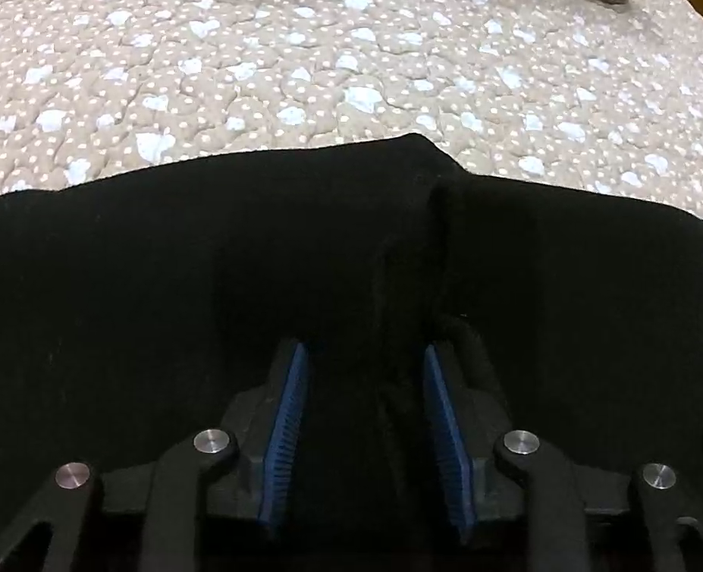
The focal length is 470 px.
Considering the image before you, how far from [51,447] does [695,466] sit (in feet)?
0.639

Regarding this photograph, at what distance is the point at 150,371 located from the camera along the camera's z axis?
0.366ft

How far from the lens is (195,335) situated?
0.117 meters

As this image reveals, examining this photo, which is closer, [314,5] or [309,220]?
[309,220]

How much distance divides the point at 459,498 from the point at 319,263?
0.075 meters

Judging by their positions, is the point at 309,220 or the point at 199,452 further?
the point at 309,220

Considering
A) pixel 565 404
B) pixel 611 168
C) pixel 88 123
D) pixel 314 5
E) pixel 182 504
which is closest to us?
pixel 182 504

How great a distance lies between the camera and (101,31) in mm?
204

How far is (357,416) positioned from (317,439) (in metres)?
0.012

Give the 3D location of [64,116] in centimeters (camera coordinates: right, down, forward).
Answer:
(-12.8, -7.2, 16.9)

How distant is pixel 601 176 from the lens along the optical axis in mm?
201

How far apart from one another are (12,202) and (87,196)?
0.028m

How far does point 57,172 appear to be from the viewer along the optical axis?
15.5cm

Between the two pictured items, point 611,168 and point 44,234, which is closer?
point 44,234

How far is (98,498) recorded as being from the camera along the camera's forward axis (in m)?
0.067

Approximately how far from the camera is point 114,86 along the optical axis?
0.182m

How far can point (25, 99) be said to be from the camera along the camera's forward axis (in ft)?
0.561

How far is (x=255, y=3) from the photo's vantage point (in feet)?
0.757

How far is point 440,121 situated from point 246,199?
0.352 feet

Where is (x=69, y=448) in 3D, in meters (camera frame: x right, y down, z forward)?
(-0.073, 0.044, 0.100)

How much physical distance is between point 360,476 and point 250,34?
0.213 meters

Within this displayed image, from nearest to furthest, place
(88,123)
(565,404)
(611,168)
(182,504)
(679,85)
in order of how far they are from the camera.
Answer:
(182,504) → (565,404) → (88,123) → (611,168) → (679,85)

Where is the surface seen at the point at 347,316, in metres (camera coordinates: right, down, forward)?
(-0.001, 0.008, 0.126)
